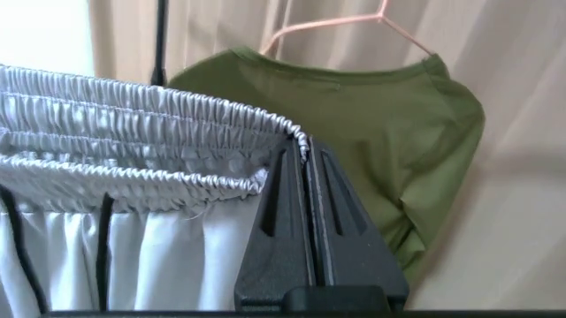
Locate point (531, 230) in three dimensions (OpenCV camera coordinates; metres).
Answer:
(0.370, 0.105, 0.423)

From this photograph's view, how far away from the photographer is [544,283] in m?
0.438

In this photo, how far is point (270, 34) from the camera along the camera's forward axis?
556mm

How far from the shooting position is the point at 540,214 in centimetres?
41.0

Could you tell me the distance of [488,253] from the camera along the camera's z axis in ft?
1.541

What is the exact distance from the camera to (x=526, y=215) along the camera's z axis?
0.420 m

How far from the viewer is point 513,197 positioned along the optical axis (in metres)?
0.422

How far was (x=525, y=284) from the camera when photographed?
0.452 m

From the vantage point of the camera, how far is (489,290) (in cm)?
48.8

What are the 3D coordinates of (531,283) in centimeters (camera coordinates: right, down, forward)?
(39.2, 19.5, 44.7)

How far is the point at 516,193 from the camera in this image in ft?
1.370

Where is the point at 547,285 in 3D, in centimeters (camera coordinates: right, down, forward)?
(40.7, 19.3, 43.7)
